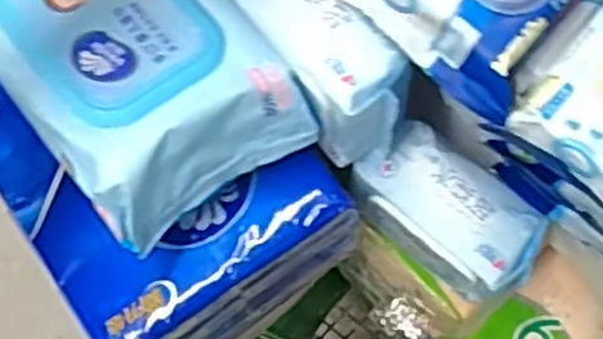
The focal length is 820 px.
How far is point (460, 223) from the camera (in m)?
0.459
